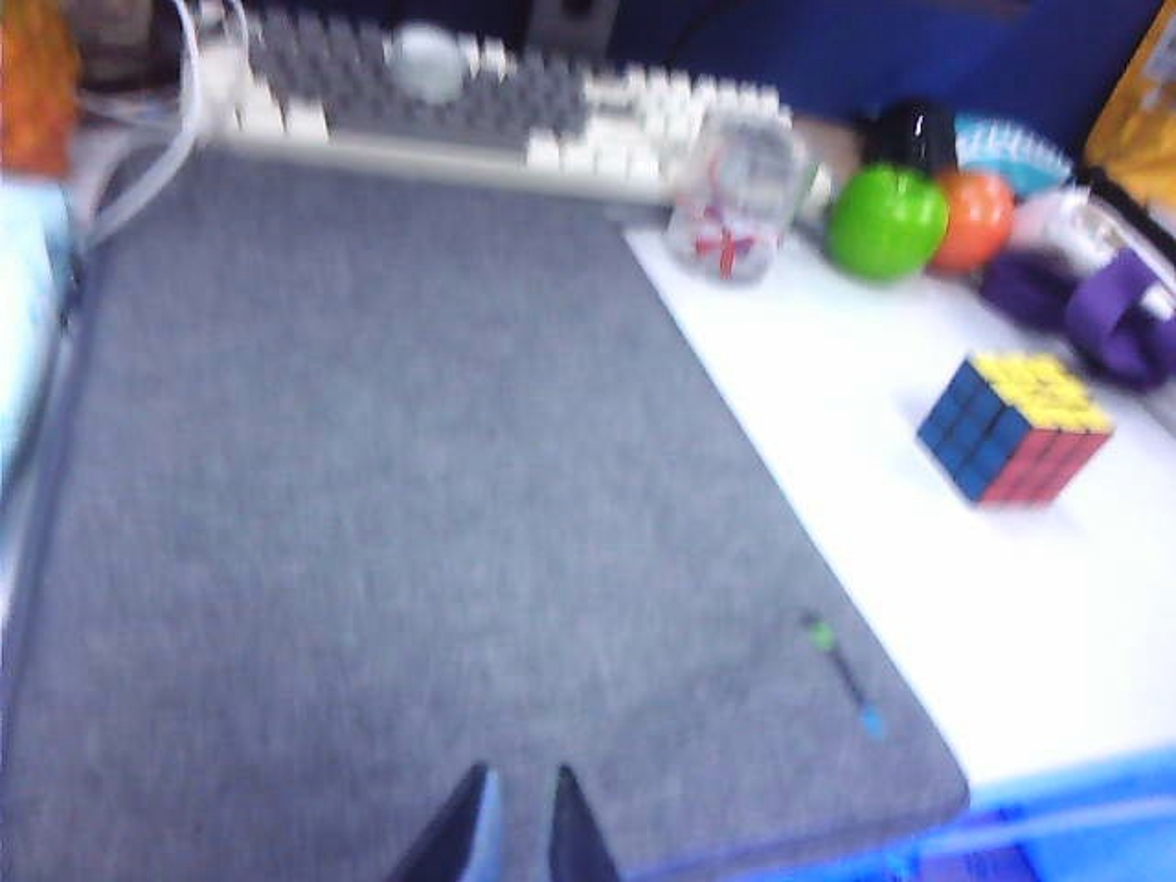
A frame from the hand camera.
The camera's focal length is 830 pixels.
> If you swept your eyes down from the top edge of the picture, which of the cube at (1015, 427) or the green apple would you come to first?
The green apple.
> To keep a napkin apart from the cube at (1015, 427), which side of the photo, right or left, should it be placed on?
Left.
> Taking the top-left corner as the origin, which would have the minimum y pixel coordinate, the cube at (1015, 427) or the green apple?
The green apple.
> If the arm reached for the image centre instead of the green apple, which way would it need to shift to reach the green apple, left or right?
Right.
